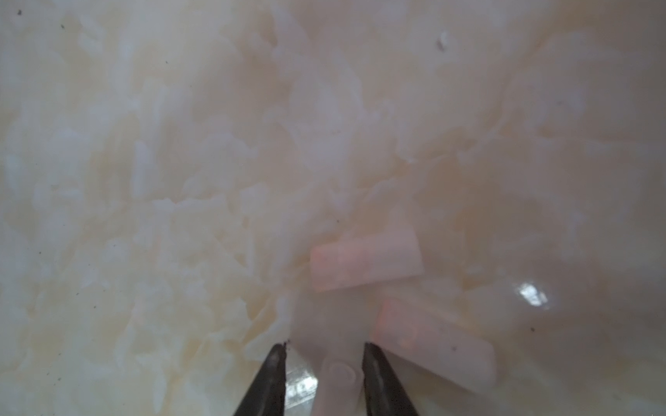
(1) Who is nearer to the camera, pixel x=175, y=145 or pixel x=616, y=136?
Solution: Pixel x=616, y=136.
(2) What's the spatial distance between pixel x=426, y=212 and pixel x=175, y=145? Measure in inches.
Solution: Around 4.2in.
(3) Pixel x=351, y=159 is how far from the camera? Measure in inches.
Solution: Around 3.8in.
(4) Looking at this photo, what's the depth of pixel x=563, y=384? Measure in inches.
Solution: Around 3.3in.
